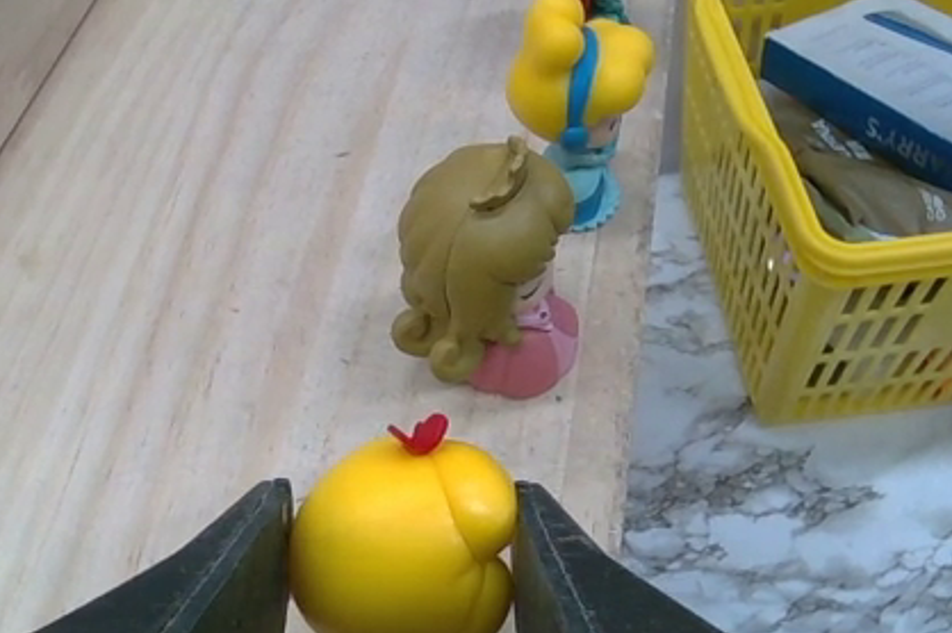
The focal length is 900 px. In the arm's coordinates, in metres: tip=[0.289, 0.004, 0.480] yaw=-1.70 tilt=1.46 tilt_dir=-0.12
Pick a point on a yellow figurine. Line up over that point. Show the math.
Yellow figurine: at (399, 536)
Going straight down, the gripper lands at: (400, 501)
Offset right in the image ~ 0.002 m
Offset up in the image ~ -0.013 m
Image right, in the arm's axes = (cos(yaw), sin(yaw)) = (cos(-1.70), sin(-1.70)) = (-0.129, -0.992)
Image up, in the arm's axes = (-sin(yaw), cos(yaw)) = (0.992, -0.129)
Move = offset right * image right + offset up * image up = 0.002 * (-0.129, -0.992) + (-0.013) * (0.992, -0.129) = (-0.013, 0.000) m
New position = tip + move = (0.289, 0.004) + (-0.013, 0.000) = (0.276, 0.004) m
Distance to move = sqrt((-0.013)**2 + 0.000**2) = 0.013 m
Already lined up (within 0.02 m)? 0.013 < 0.02, so yes
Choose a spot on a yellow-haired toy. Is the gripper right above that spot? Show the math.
Yellow-haired toy: at (581, 71)
Going straight down, the gripper lands at: (400, 501)
Offset right in the image ~ 0.038 m
Offset up in the image ~ 0.095 m
Image right, in the arm's axes = (cos(yaw), sin(yaw)) = (cos(-1.70), sin(-1.70)) = (-0.129, -0.992)
Image up, in the arm's axes = (-sin(yaw), cos(yaw)) = (0.992, -0.129)
Move = offset right * image right + offset up * image up = 0.038 * (-0.129, -0.992) + 0.095 * (0.992, -0.129) = (0.089, -0.050) m
New position = tip + move = (0.289, 0.004) + (0.089, -0.050) = (0.378, -0.046) m
Distance to move = sqrt(0.089**2 + (-0.050)**2) = 0.102 m
Lined up (within 0.02 m)? 0.102 >= 0.02, so no
